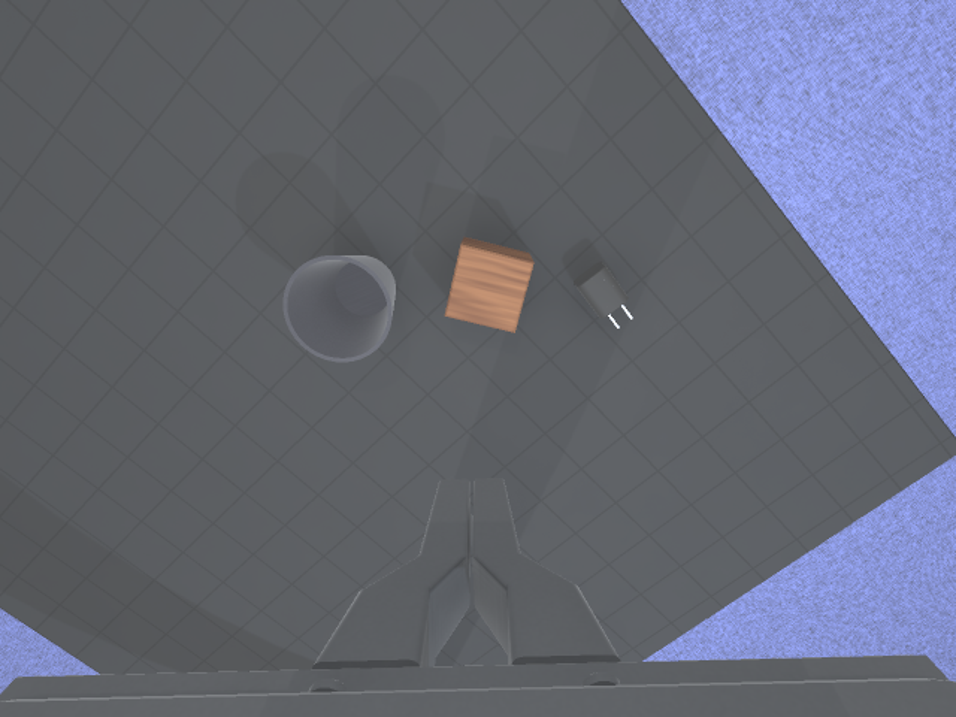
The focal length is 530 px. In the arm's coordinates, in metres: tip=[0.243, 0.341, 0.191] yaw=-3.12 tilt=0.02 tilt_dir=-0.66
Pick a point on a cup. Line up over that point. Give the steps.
Cup: pixel (339, 306)
Spot straight below the gripper: (484, 280)
Offset right in the picture ≈ -0.121 m
Offset up in the picture ≈ -0.026 m
Picture right, in the arm's axes = (cos(yaw), sin(yaw)) = (cos(-3.12), sin(-3.12)) = (-1.000, -0.022)
Picture up, in the arm's axes = (-sin(yaw), cos(yaw)) = (0.022, -1.000)
Move = offset right × picture right + offset up × picture up = -0.121 × (-1.000, -0.022) + (-0.026) × (0.022, -1.000) = (0.120, 0.029) m
Goal = tip + move = (0.243, 0.341) + (0.120, 0.029) = (0.363, 0.370) m
Distance to move = √(0.120² + 0.029²) = 0.123 m
Already lined up (within 0.02 m)? 0.123 ≥ 0.02, so no
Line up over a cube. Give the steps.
Cube: pixel (489, 284)
Spot straight below the gripper: (484, 280)
Offset right in the picture ≈ 0.003 m
Offset up in the picture ≈ -0.003 m
Picture right, in the arm's axes = (cos(yaw), sin(yaw)) = (cos(-3.12), sin(-3.12)) = (-1.000, -0.022)
Picture up, in the arm's axes = (-sin(yaw), cos(yaw)) = (0.022, -1.000)
Move = offset right × picture right + offset up × picture up = 0.003 × (-1.000, -0.022) + (-0.003) × (0.022, -1.000) = (-0.003, 0.003) m
Goal = tip + move = (0.243, 0.341) + (-0.003, 0.003) = (0.240, 0.344) m
Distance to move = √((-0.003)² + 0.003²) = 0.004 m
Already lined up (within 0.02 m)? 0.004 < 0.02, so yes
